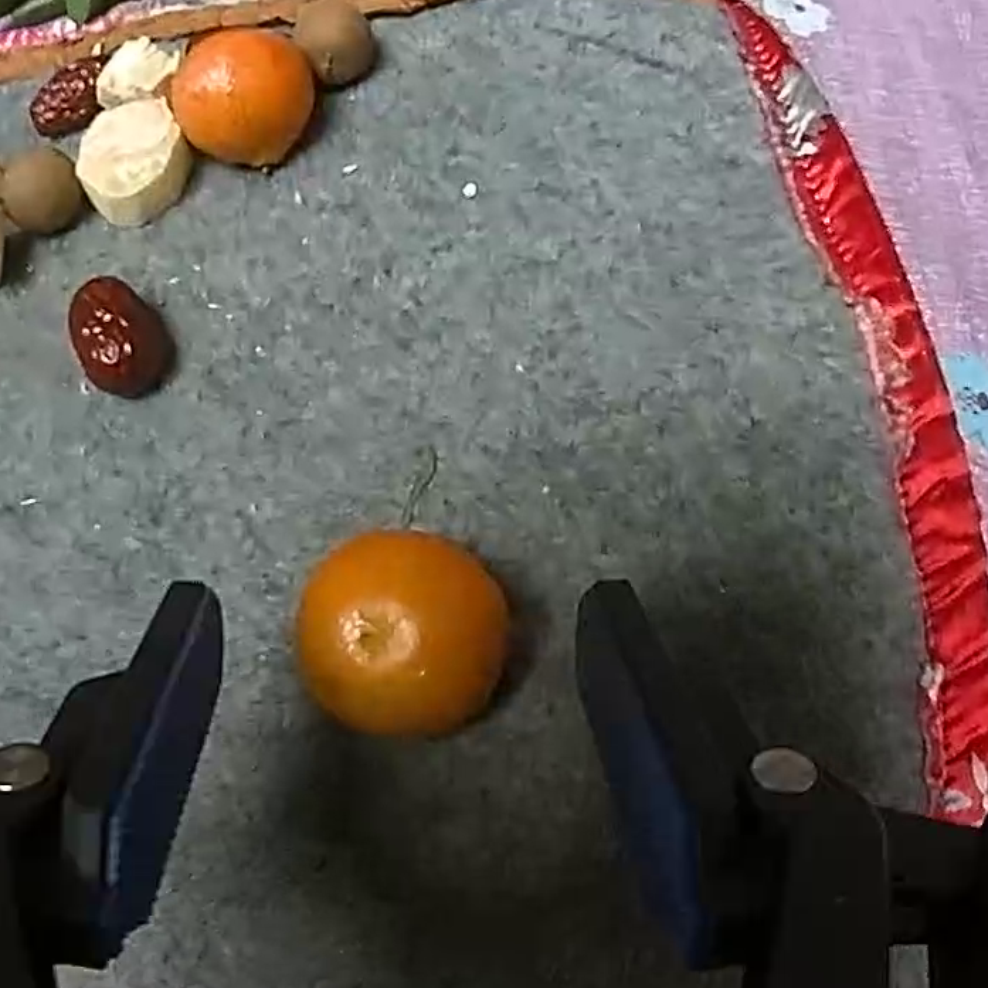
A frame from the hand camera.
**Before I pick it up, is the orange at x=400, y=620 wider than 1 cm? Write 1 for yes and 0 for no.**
1

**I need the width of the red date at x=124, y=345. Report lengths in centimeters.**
2.0 cm

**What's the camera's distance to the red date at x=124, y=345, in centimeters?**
17.6 cm

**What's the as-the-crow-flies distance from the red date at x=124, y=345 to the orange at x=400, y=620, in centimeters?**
8.9 cm

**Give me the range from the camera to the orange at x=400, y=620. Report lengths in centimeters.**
12.3 cm

